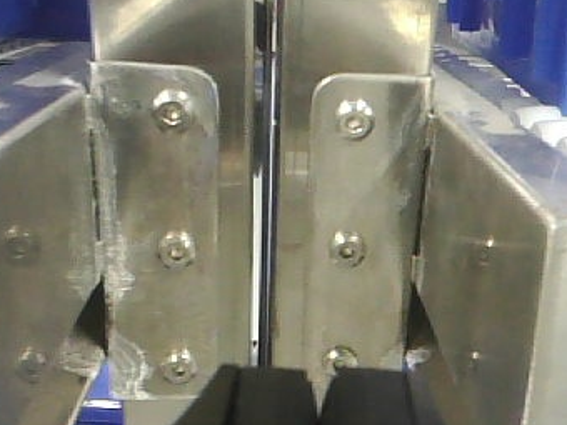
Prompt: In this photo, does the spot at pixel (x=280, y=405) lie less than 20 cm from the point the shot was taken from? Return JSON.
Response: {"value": true}

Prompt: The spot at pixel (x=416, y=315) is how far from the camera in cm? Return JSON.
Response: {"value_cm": 30.8}

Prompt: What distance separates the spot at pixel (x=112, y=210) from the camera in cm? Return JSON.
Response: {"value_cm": 28.4}

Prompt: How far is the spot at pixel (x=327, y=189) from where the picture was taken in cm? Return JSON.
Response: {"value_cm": 28.5}

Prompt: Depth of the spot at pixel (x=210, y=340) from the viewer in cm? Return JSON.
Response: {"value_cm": 30.4}

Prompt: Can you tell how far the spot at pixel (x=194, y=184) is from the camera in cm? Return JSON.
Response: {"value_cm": 27.9}

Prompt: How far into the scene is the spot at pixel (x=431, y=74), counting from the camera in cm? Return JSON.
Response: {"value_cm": 27.3}

